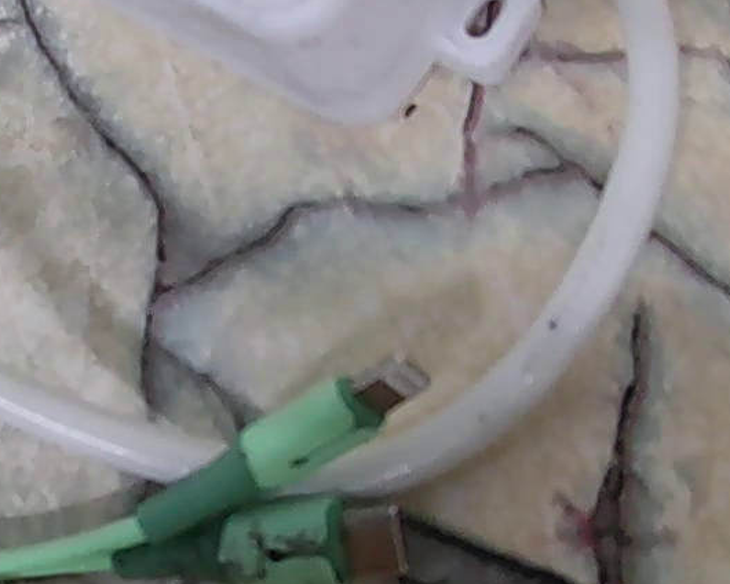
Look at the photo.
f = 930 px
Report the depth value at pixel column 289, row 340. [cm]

11.8 cm or so.

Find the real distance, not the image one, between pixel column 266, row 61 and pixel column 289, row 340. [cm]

Estimated: 3.5 cm.

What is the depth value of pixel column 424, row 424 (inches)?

Pixel column 424, row 424 sits about 4.1 in away.

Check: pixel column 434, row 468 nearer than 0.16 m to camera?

Yes.

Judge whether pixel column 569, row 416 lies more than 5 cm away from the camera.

Yes.

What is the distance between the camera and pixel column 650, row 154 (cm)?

About 9.6 cm.

